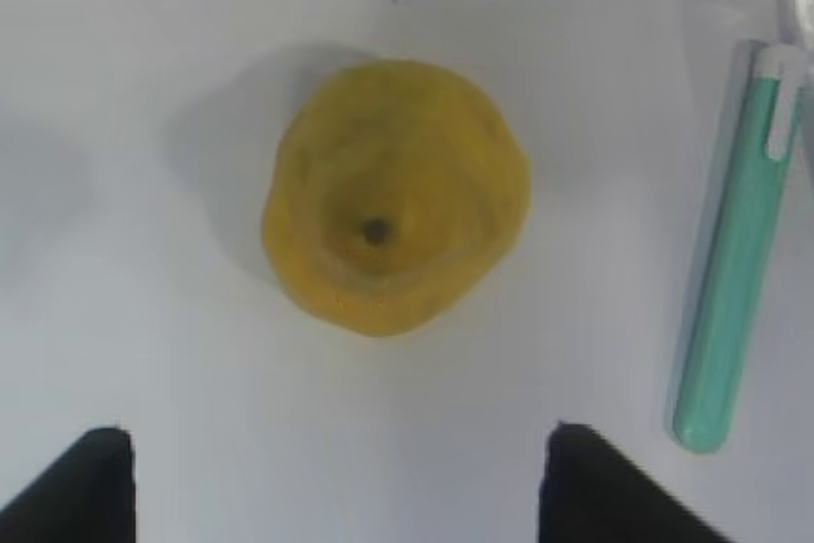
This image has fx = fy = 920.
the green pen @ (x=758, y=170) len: 12.9 centimetres
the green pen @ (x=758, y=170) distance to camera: 28.7 centimetres
